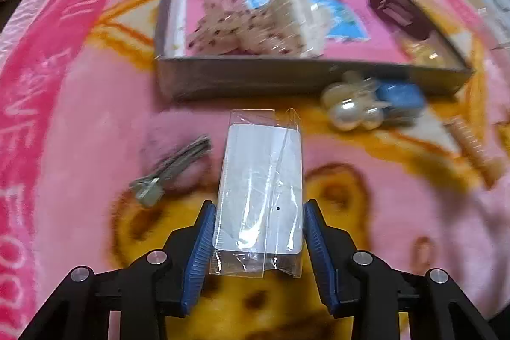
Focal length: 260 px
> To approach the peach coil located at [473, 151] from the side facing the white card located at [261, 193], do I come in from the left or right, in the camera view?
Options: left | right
left
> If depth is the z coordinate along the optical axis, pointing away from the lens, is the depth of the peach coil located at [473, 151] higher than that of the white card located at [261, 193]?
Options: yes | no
yes
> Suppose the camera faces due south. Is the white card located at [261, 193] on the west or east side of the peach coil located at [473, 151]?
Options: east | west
east
